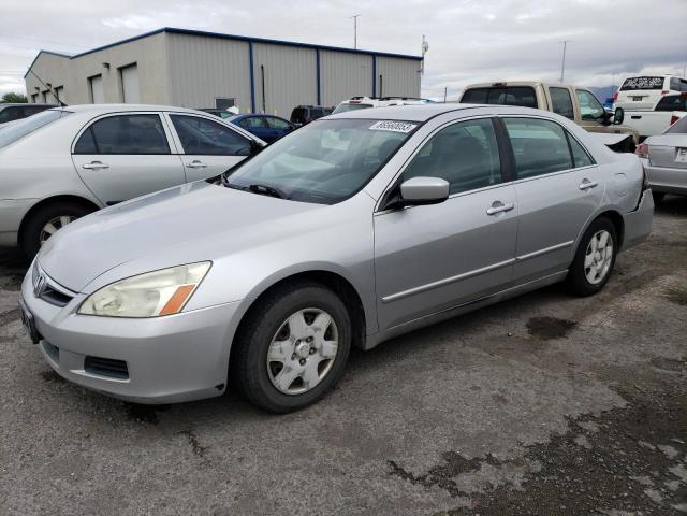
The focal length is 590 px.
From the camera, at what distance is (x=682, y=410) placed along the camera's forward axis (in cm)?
300

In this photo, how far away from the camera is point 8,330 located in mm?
3998

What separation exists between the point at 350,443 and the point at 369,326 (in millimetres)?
693

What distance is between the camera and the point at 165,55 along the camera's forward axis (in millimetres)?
26094

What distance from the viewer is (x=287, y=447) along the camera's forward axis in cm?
268

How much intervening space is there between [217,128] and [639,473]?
4.93 metres

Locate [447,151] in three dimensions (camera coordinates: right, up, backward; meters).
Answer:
(0.63, 0.65, -3.58)

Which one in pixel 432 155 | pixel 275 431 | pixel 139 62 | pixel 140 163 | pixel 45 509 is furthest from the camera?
pixel 139 62

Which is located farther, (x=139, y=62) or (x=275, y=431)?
(x=139, y=62)

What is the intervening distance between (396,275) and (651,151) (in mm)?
6325

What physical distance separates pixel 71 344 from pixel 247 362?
0.78 meters

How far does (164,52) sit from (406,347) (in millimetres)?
25748

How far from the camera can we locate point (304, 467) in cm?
254

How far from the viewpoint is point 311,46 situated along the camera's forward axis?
101 feet

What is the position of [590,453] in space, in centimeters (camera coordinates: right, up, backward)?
(111, -87, -262)

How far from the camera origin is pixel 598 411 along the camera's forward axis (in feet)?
9.78

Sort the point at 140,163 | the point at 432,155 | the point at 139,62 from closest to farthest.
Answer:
the point at 432,155, the point at 140,163, the point at 139,62

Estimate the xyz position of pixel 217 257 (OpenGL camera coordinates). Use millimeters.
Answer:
(-572, 2, -2656)

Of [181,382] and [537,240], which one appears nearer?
[181,382]

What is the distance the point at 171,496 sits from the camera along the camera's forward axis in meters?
2.35

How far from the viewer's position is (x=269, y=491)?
7.80 ft

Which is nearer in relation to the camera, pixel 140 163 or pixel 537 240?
pixel 537 240

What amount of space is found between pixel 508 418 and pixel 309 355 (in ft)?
3.41
